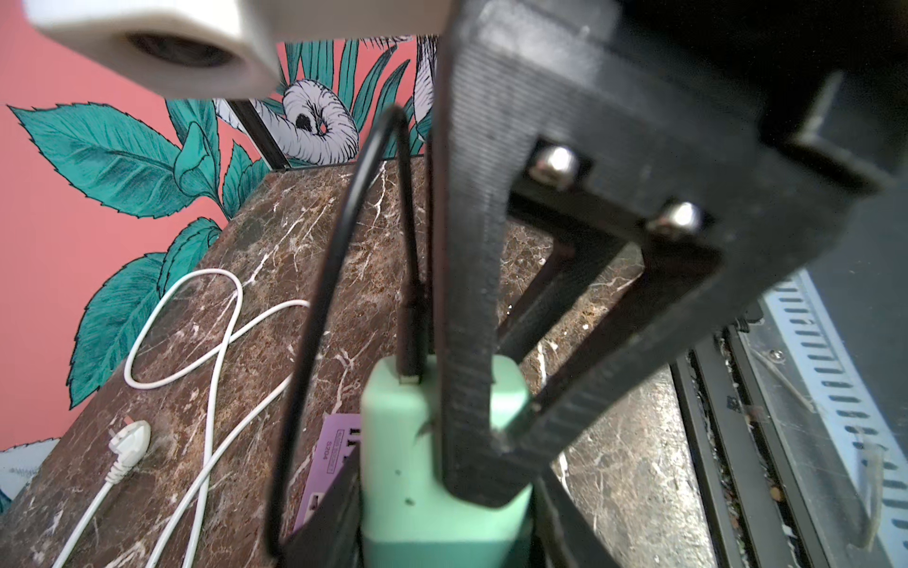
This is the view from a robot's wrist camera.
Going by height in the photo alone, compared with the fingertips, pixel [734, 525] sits lower.
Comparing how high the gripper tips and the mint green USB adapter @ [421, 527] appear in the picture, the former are higher.
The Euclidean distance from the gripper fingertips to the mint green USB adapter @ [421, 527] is 0.025 m.
